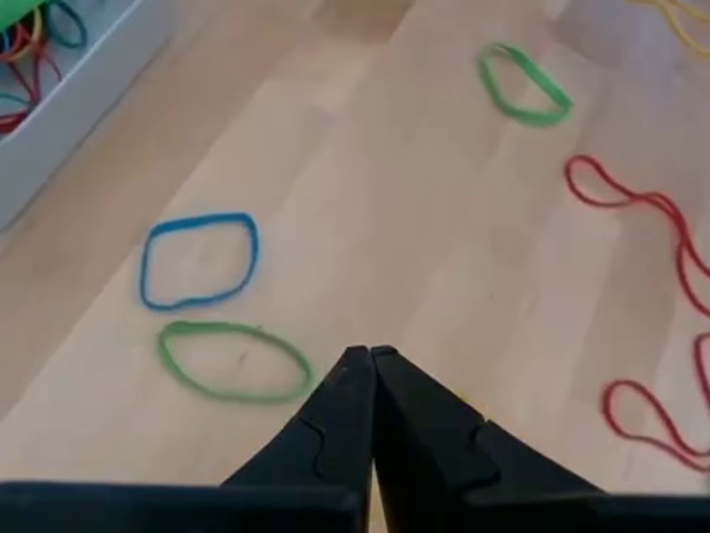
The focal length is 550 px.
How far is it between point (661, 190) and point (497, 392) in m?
0.190

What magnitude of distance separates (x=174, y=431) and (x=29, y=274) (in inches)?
3.94

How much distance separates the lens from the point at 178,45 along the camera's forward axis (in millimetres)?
309

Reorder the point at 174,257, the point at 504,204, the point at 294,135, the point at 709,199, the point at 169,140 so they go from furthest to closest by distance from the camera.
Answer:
the point at 709,199
the point at 504,204
the point at 294,135
the point at 169,140
the point at 174,257

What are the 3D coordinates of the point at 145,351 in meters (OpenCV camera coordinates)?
(-0.097, 0.039, 0.248)

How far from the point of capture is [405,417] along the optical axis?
0.254 feet

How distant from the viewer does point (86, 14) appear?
296 mm

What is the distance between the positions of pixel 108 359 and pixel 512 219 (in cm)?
23.6

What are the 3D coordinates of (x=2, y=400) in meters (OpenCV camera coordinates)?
(-0.152, 0.058, 0.223)

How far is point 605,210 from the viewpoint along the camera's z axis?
1.183ft

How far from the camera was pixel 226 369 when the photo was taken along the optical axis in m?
0.256

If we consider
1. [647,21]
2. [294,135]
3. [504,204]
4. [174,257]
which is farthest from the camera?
[647,21]

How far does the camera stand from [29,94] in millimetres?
270

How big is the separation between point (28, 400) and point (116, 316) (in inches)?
2.04

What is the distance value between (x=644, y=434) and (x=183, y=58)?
12.96 inches

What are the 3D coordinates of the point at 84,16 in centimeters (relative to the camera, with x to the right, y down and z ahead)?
(-15.1, -13.9, 29.6)

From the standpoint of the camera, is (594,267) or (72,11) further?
(594,267)

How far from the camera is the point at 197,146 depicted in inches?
11.48

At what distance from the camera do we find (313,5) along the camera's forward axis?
0.348 meters

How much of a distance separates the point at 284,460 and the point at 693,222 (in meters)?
0.393

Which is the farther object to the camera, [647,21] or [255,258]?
[647,21]

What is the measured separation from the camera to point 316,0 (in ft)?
1.151

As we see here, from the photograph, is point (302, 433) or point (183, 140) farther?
point (183, 140)
